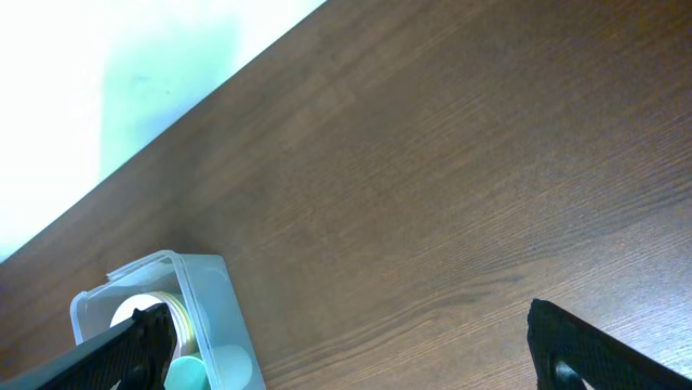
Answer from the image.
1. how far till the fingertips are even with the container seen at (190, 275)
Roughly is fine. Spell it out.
twenty-five centimetres
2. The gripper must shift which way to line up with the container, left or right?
left
